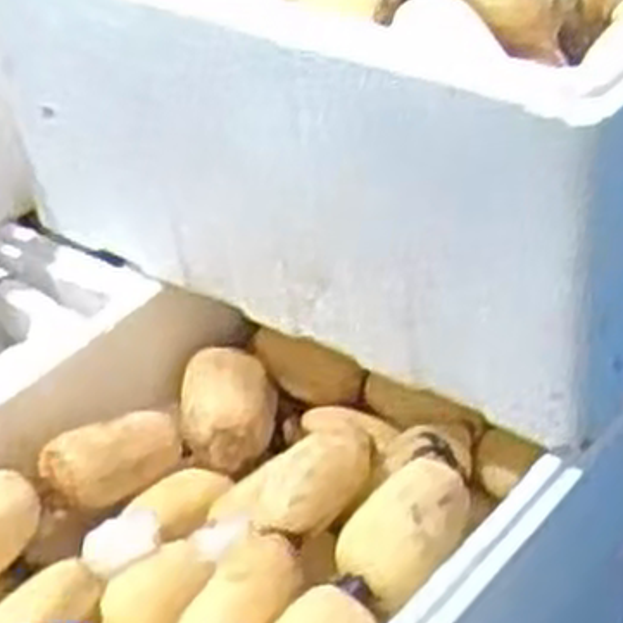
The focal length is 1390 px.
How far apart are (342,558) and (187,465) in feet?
0.600

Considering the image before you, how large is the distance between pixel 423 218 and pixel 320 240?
4.72 inches

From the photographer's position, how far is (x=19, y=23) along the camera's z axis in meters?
1.171

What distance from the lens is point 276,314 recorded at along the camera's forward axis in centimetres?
118.5

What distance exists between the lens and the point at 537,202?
952 mm

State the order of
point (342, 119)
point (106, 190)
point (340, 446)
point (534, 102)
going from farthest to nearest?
1. point (106, 190)
2. point (340, 446)
3. point (342, 119)
4. point (534, 102)

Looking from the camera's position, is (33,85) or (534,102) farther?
(33,85)

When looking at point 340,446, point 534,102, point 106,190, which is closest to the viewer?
point 534,102

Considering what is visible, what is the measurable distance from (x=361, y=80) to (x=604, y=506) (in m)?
0.382

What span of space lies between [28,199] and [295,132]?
370mm

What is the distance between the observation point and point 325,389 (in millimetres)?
1228

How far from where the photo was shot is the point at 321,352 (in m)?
1.178

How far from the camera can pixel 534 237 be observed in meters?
0.980

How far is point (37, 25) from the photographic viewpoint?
1.167 meters

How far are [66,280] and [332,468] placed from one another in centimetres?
37.3

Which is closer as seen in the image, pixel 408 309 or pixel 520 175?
pixel 520 175

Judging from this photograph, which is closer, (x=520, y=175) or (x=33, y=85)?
(x=520, y=175)

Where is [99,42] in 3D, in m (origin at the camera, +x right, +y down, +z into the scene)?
(-0.174, -0.221, 1.137)

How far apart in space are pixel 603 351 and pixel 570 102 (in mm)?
209

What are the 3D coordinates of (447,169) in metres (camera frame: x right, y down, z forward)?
(0.096, -0.100, 0.978)

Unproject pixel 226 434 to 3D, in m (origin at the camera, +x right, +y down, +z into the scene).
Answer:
(-0.073, 0.105, 1.201)

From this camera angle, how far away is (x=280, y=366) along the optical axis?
1257 mm

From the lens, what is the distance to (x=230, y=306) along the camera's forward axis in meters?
1.201
